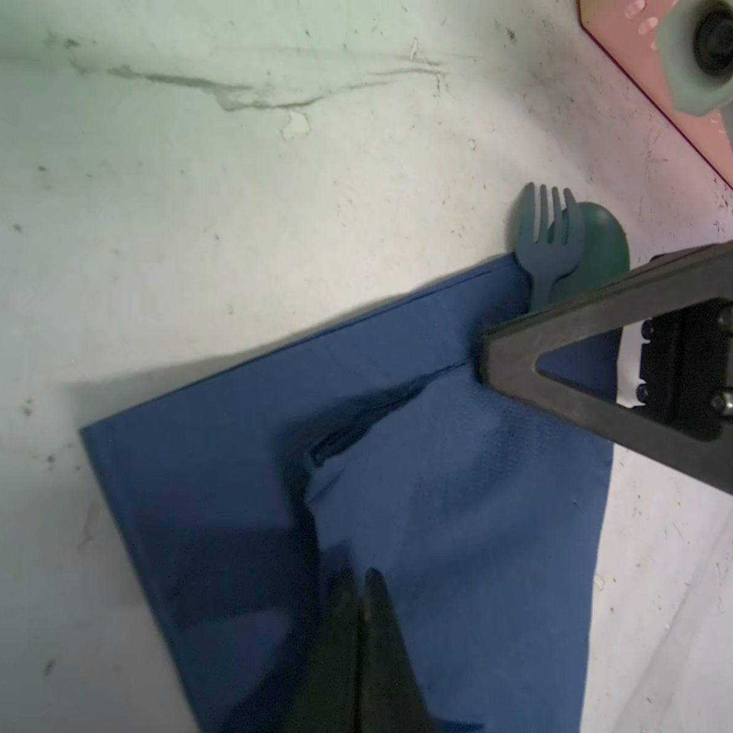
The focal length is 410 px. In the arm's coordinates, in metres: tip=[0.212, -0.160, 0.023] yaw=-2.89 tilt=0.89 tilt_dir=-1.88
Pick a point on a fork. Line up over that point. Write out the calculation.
Fork: at (550, 248)
Where the gripper would land: (340, 591)
Error right in the picture: about 0.087 m
Error up in the picture: about 0.106 m
Picture right, in the arm's axes = (cos(yaw), sin(yaw)) = (cos(-2.89), sin(-2.89)) = (-0.969, -0.249)
Picture up, in the arm's axes = (-sin(yaw), cos(yaw)) = (0.249, -0.969)
Move = error right * picture right + error up * picture up = 0.087 * (-0.969, -0.249) + 0.106 * (0.249, -0.969) = (-0.058, -0.124) m
New position = tip + move = (0.212, -0.160) + (-0.058, -0.124) = (0.154, -0.284) m
Length of the move = sqrt((-0.058)^2 + (-0.124)^2) = 0.137 m
Lined up to begin with (within 0.02 m)? 0.137 >= 0.02, so no
